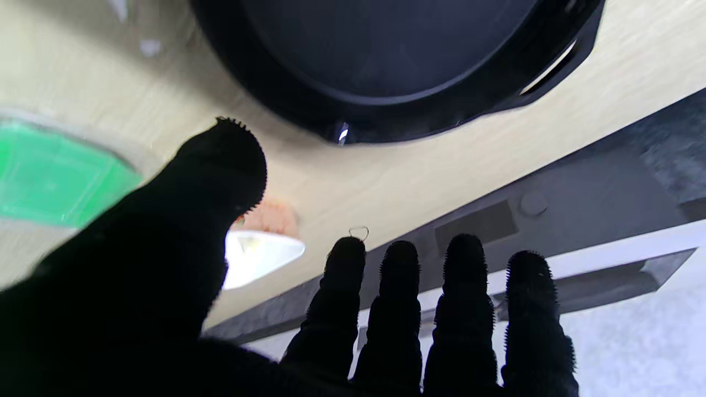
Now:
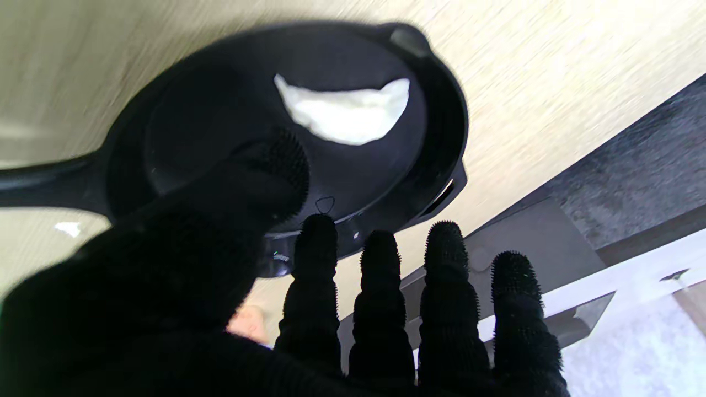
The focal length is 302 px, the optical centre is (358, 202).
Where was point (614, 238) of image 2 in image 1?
[702, 193]
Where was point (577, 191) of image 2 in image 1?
[663, 140]
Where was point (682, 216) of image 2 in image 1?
out of view
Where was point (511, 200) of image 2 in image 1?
[582, 144]
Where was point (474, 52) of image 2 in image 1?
out of view
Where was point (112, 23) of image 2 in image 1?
out of view
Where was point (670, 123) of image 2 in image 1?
out of view
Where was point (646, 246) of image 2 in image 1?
out of view
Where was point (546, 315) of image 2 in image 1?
[608, 266]
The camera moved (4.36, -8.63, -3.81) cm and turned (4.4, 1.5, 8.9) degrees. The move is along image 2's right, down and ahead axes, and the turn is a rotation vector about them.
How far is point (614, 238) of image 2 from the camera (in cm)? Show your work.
In image 1: (702, 193)
Lens distortion: too large to triangulate
Estimated depth ≈ 36.7 cm
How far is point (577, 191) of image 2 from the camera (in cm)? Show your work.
In image 1: (663, 140)
Lens distortion: small
Corrected for the turn = (663, 140) rotated by (-4.4, -1.5, -8.9) degrees = (631, 121)
Shift in y = 121 − 191 = -70 px
Pixels from centre = 121 − 202 = -81 px
Depth = (focal length × move down − pixels from centre × move ahead) / shift = (302 × (-8.63) − (-81) × (-3.81)) / (-70) = (-2606.26 − 308.61) / (-70) = -2914.87 / (-70) = 41.6 cm
